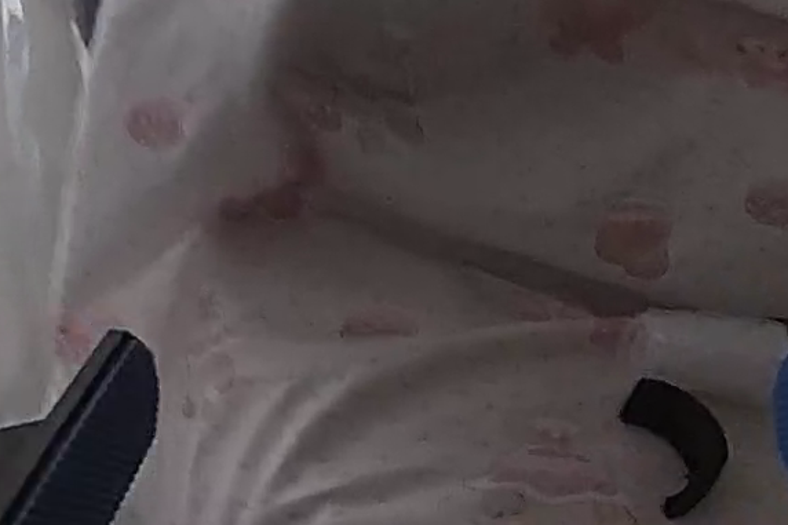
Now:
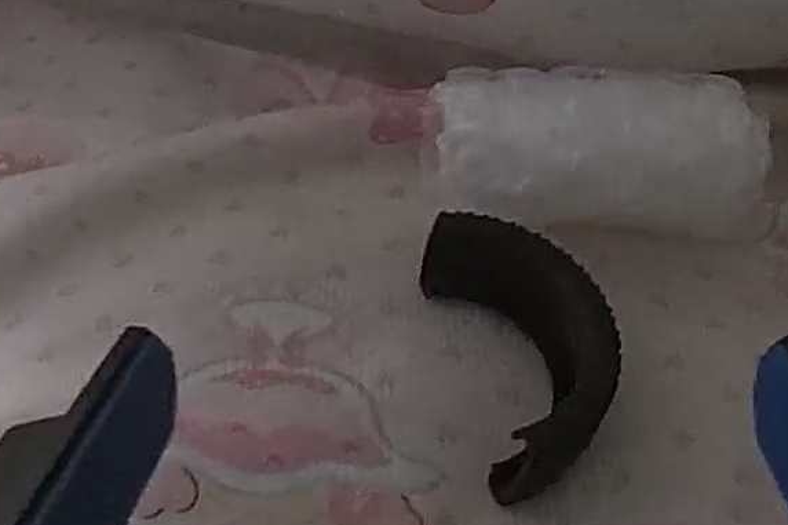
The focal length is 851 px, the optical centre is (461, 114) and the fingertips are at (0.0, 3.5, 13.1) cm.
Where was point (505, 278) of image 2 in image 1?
[665, 415]
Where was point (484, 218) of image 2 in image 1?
[663, 383]
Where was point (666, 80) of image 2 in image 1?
[751, 321]
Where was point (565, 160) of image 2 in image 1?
[702, 359]
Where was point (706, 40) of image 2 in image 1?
[768, 299]
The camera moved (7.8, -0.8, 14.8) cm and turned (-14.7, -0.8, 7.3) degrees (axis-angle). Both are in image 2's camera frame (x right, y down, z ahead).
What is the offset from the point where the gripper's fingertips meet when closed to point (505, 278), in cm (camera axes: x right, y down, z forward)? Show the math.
Match in image 1: (665, 415)
Lens distortion: too large to triangulate
Estimated depth ≈ 15.0 cm
Right of the camera = (x − centre x) × depth / focal length = (505 − 461) × 15.0 / 851 = 0.8 cm
Down from the camera = (y − centre y) × depth / focal length = (278 − 114) × 15.0 / 851 = 2.9 cm
Offset = (right, down, depth) − fingertips = (0.8, 2.9, 15.0) − (0.0, 3.5, 13.1) = (0.8, -0.6, 1.9) cm
Would closing now pinch that exact spot? no
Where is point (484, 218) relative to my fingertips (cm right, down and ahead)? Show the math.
Match in image 1: (663, 383)
Lens distortion: too large to triangulate
Estimated depth ≈ 15.0 cm
Right of the camera = (x − centre x) × depth / focal length = (484 − 461) × 15.0 / 851 = 0.4 cm
Down from the camera = (y − centre y) × depth / focal length = (218 − 114) × 15.0 / 851 = 1.8 cm
Offset = (right, down, depth) − fingertips = (0.4, 1.8, 15.0) − (0.0, 3.5, 13.1) = (0.4, -1.7, 1.9) cm
Would closing now pinch that exact spot? no
